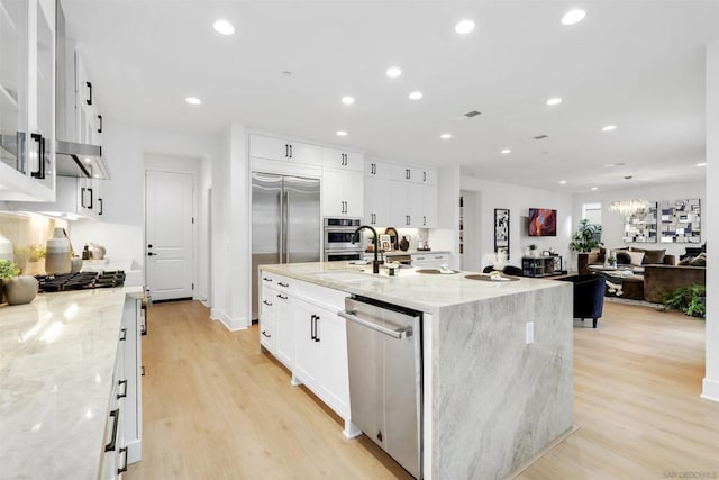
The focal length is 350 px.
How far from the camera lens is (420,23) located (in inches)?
93.4

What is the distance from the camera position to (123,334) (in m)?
1.63

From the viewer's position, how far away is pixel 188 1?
7.09ft

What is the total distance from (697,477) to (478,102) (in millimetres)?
3394

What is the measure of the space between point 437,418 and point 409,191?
5678 millimetres

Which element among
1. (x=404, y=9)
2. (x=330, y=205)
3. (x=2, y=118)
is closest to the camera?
(x=2, y=118)

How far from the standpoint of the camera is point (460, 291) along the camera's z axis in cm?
185

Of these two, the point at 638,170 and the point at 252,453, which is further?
the point at 638,170

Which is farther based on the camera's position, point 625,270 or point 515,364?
point 625,270

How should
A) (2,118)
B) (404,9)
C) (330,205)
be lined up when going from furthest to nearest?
(330,205)
(404,9)
(2,118)

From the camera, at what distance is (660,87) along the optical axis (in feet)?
11.1

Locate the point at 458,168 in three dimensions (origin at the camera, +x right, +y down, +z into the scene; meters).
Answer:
(2.04, -1.48, 7.13)

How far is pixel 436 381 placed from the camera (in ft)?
4.91

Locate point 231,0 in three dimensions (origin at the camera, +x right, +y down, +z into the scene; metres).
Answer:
(-0.79, -1.48, 2.15)

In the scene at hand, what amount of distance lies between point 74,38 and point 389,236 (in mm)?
5148

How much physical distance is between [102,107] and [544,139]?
5.79m

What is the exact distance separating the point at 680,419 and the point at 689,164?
688cm

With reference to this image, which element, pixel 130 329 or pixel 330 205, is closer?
pixel 130 329

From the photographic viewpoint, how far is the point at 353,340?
1.99m

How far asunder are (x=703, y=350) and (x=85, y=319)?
208 inches

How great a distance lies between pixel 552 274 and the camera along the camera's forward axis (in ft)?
33.8

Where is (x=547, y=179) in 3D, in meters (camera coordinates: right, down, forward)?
(4.70, -1.52, 8.68)

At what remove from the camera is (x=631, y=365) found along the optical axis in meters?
3.26
